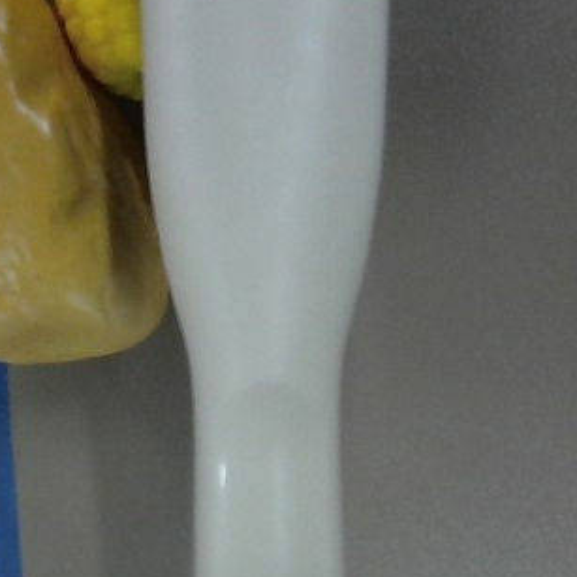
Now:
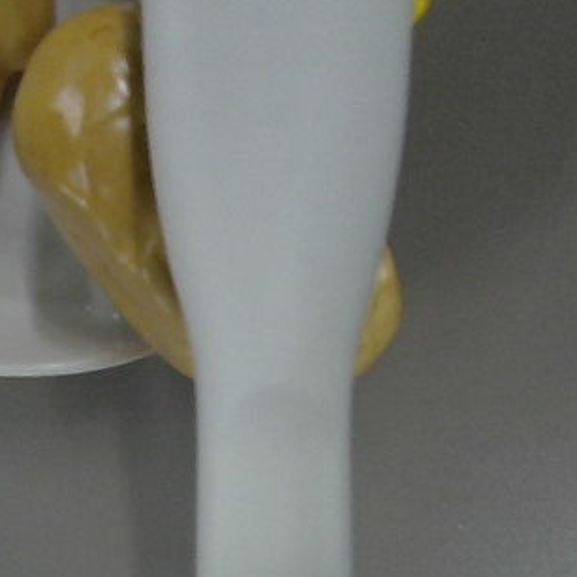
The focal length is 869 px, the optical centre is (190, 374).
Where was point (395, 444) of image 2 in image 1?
[121, 462]
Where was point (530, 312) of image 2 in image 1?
hidden
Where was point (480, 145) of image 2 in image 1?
hidden
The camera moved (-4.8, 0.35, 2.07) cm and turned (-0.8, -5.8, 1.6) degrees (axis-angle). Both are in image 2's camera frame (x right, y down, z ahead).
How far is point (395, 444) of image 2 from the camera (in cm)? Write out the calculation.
Match in image 1: (121, 462)
Lens distortion: small
Corrected for the turn = (121, 462) rotated by (0.8, 5.8, -1.6) degrees = (211, 450)
Disparity in x = 211 - 395 = -184 px
Pixels from centre = 211 - 190 = 21 px
Depth = (focal length × move right - pixels from centre × move ahead) / disparity = (869 × (-4.8) - 21 × 2.07) / (-184) = (-4171.2 - 43.47) / (-184) = -4214.67 / (-184) = 22.9 cm
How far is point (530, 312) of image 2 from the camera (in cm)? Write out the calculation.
Match in image 1: hidden, so can't triangulate
Depth by eye ≈ 21.5 cm
